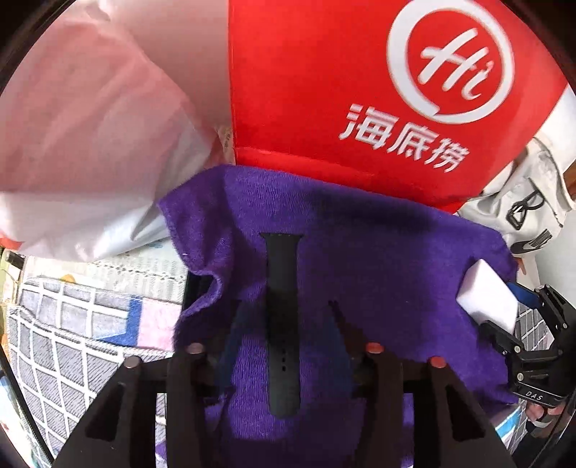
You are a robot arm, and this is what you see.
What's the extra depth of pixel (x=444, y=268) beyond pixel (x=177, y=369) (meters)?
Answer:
0.113 meters
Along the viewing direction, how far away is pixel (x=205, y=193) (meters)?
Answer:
0.131 meters
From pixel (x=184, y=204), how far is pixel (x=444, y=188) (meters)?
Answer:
0.196 meters
